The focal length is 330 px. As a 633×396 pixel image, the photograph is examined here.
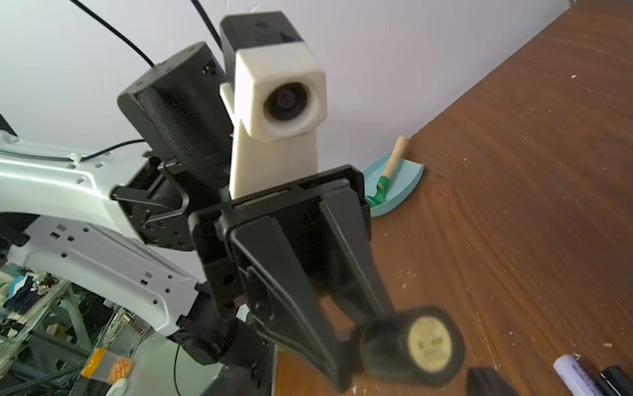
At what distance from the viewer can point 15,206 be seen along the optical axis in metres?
0.32

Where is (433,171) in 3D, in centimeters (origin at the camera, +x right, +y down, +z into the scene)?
(19.9, -4.2, 54.6)

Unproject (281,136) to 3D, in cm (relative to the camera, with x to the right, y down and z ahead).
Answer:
(-1.5, -2.6, 15.0)

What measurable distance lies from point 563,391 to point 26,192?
0.47 metres

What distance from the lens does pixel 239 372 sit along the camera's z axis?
95 mm

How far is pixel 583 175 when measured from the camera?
35.0 centimetres

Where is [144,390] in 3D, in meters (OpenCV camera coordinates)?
(-0.375, 0.396, 0.773)

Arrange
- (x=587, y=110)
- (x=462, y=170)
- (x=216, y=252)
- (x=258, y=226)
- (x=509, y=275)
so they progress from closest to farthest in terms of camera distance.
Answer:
1. (x=258, y=226)
2. (x=216, y=252)
3. (x=509, y=275)
4. (x=587, y=110)
5. (x=462, y=170)

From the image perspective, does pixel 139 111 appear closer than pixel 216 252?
No

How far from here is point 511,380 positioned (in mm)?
284

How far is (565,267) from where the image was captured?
30.7 cm

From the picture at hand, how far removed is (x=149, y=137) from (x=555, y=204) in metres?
0.40

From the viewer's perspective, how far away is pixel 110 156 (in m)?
0.31

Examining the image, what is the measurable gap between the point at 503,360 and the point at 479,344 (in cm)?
2.6

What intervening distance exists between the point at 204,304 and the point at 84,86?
0.41 m

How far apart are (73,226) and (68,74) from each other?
31.8cm

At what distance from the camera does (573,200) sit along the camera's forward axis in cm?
33.9

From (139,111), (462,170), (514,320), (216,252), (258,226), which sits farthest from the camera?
(462,170)

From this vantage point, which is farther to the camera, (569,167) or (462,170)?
(462,170)

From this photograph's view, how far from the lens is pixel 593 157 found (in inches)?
13.95

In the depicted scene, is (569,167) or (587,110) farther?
(587,110)

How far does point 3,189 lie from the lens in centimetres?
30.7

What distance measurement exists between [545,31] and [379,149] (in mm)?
357
